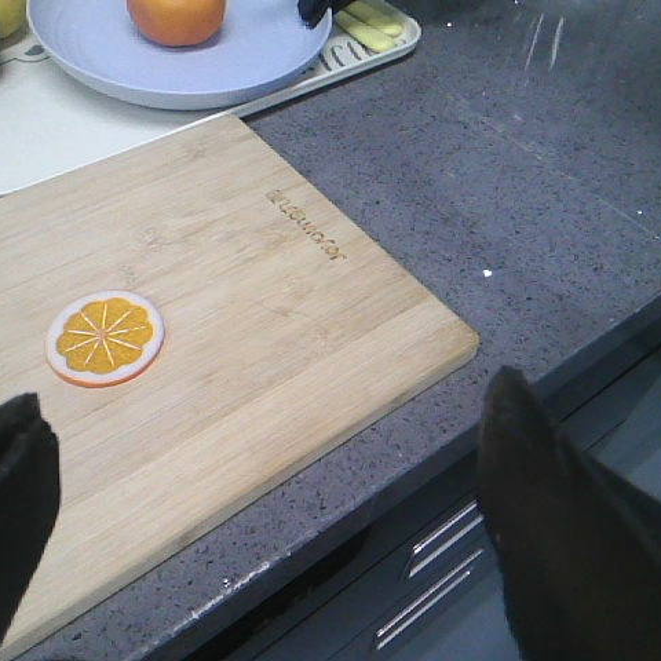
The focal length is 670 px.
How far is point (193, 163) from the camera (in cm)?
43.4
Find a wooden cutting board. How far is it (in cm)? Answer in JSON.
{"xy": [303, 333], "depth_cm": 34.7}
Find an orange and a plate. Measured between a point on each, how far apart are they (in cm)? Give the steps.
Orange: at (196, 26), depth ≈ 50.1 cm
Plate: at (263, 44), depth ≈ 54.5 cm
Difference in the image plane ≈ 4.9 cm
Depth difference = 54.5 - 50.1 = 4.4 cm
Total distance = sqrt(difference in the image plane^2 + depth difference^2) = sqrt(4.9^2 + 4.4^2) = 6.6 cm
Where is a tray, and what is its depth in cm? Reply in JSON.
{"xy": [30, 124], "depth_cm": 47.7}
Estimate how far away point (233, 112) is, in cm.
47.2
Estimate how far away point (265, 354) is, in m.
0.34
